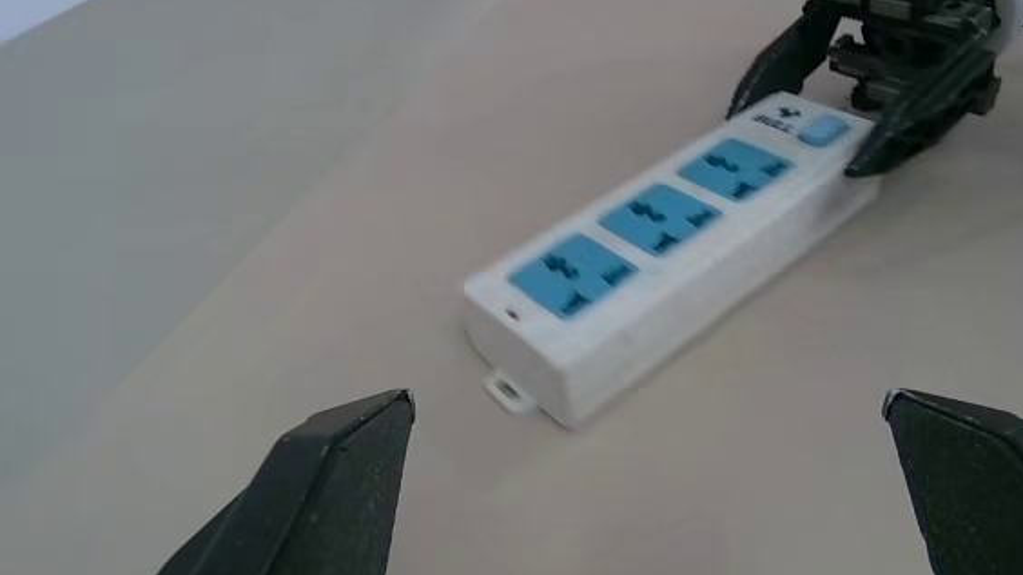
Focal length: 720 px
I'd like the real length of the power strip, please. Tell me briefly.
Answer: close to 177 millimeters
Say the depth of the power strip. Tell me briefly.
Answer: That's 245 millimeters.
